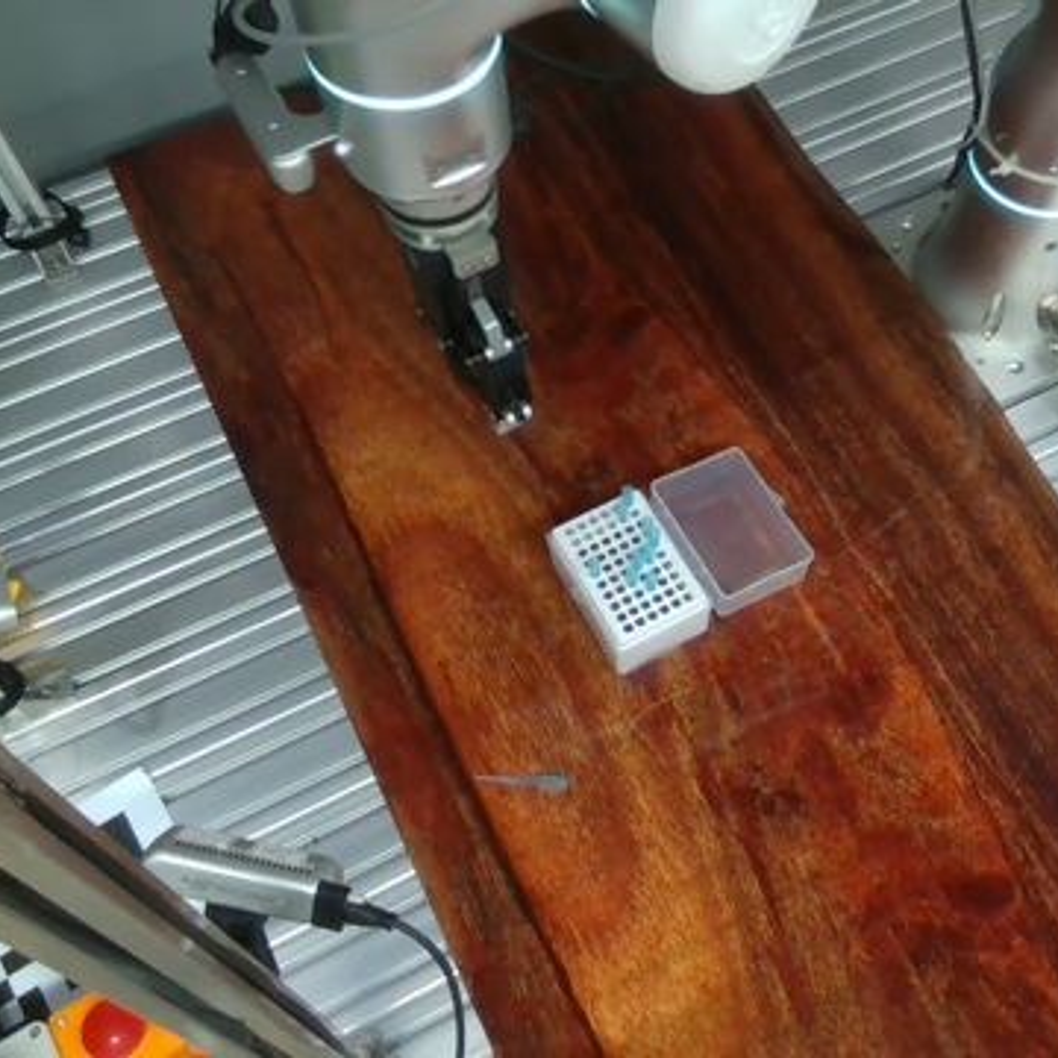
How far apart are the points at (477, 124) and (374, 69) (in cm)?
7.1
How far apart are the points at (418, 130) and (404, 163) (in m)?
0.025
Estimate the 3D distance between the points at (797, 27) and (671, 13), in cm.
7.7
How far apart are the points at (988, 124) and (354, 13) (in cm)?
57.8
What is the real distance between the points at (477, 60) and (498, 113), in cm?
4.7
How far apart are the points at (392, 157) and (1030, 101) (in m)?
0.510
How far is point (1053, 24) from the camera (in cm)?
94.1
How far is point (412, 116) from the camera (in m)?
0.687
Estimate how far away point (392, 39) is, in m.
0.643
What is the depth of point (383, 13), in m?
0.629
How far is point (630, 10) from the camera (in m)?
0.630
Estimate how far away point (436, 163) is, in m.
0.720
